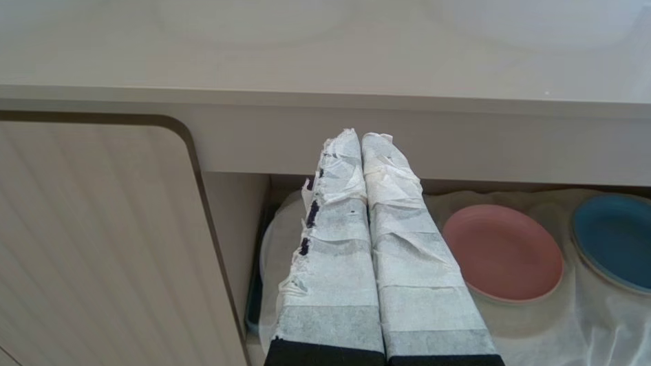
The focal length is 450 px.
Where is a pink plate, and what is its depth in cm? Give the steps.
Location: (504, 253)
Edge pixels: (482, 204), (530, 300)
Apparent size = √((530 − 482)² + (300 − 204)²) = 107 px
Real size ≈ 18.8 cm
Distance = focal length × real size ÷ apparent size = 450 × 18.8 ÷ 107 = 79.1 cm
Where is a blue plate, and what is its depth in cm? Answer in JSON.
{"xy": [634, 243], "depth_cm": 76.2}
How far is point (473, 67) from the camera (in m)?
0.39
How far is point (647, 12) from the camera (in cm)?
47.2
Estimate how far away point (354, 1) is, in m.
0.48
